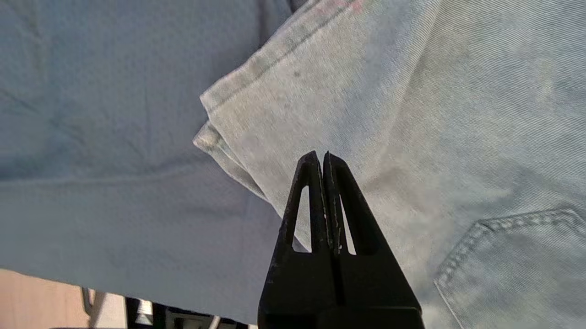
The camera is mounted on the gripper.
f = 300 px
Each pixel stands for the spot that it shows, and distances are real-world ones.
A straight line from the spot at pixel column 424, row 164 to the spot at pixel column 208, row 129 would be 0.186 m long.
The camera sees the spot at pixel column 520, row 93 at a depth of 0.220 m.
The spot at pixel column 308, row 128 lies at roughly 0.244 m from the camera.
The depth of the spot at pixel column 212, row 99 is 0.239 m.
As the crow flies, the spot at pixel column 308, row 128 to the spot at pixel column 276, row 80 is 0.047 m.
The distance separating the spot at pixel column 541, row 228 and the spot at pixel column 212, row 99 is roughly 0.292 m.
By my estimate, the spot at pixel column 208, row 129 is 0.256 m from the camera.
